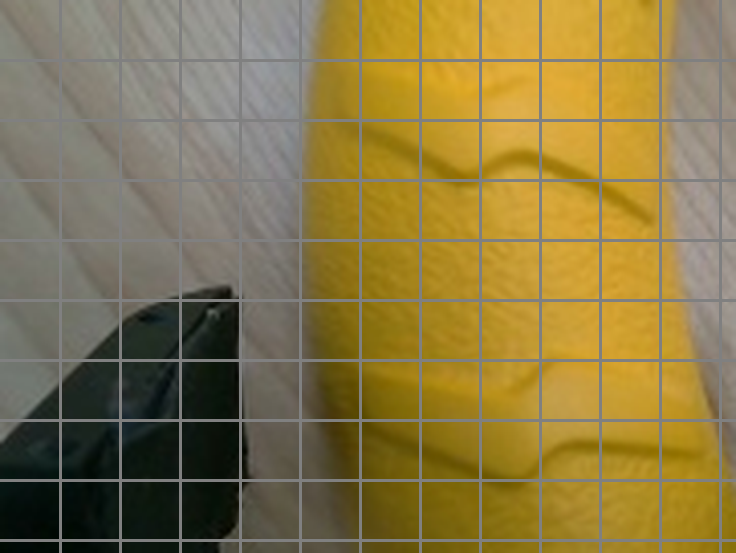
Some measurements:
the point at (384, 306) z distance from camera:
92 millimetres
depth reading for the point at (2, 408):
119 millimetres
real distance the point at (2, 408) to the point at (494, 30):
79 millimetres
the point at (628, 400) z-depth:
85 millimetres
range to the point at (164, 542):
76 millimetres
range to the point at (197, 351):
83 millimetres
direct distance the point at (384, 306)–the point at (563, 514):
27 millimetres
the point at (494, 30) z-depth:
88 millimetres
